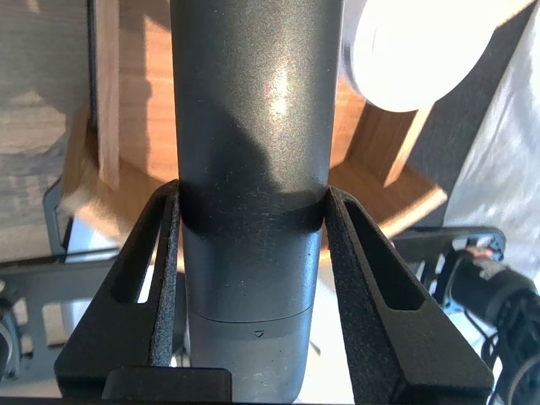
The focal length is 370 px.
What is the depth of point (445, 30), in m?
0.177
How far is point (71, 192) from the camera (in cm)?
23.7
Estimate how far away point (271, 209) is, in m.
0.110
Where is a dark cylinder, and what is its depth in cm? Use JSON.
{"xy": [255, 46], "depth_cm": 9.4}
